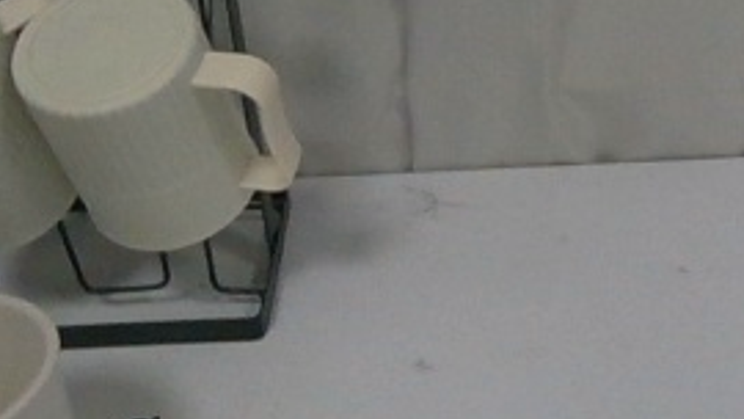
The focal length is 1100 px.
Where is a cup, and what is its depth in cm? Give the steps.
Position in the image: (136, 108)
Endpoints: (58, 161), (238, 55)
Size in pixels = sqrt((238 - 58)**2 + (161 - 55)**2) = 209 px
Real size ~ 8.6 cm
Depth = focal length * real size / size in pixels = 1100 * 8.6 / 209 = 45.3 cm
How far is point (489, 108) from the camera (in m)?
0.634
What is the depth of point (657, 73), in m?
0.622
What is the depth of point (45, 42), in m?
0.435
